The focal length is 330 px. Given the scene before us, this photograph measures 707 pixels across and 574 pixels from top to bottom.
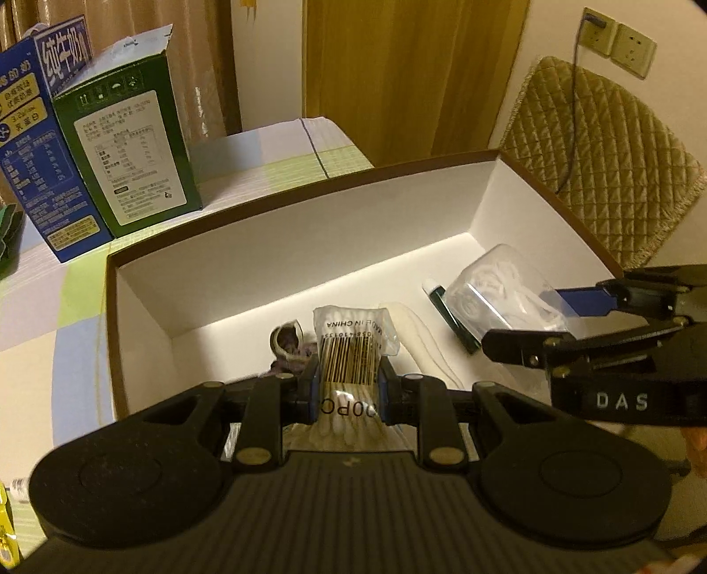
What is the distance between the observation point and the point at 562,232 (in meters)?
0.24

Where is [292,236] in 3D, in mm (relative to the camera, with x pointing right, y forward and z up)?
(-43, 240, 35)

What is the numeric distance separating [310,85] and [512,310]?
470 mm

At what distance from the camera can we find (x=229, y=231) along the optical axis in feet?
0.69

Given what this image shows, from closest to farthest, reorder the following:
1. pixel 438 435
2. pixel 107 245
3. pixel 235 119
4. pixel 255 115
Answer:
pixel 438 435 → pixel 107 245 → pixel 255 115 → pixel 235 119

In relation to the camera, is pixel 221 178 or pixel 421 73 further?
pixel 421 73

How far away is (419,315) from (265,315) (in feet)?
0.45

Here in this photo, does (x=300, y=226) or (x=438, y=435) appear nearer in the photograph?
(x=438, y=435)

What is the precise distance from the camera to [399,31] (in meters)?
0.43

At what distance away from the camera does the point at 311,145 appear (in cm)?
45.7

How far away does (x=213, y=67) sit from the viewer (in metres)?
0.94

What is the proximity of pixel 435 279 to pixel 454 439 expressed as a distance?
0.863ft

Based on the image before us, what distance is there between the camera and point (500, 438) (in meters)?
0.07

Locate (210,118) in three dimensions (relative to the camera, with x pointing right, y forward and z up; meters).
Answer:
(-0.554, 1.100, 0.650)

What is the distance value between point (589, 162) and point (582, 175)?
30mm

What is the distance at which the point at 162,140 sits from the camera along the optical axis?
0.27 metres

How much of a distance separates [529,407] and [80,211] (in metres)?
0.42

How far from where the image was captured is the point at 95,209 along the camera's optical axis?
286 millimetres

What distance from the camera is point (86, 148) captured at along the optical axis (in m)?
0.23

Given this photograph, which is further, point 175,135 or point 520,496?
point 175,135

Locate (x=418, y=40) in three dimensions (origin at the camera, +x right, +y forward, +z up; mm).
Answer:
(120, 461, 431)

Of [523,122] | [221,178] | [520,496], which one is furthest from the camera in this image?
[523,122]

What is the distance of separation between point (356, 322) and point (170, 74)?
0.942ft
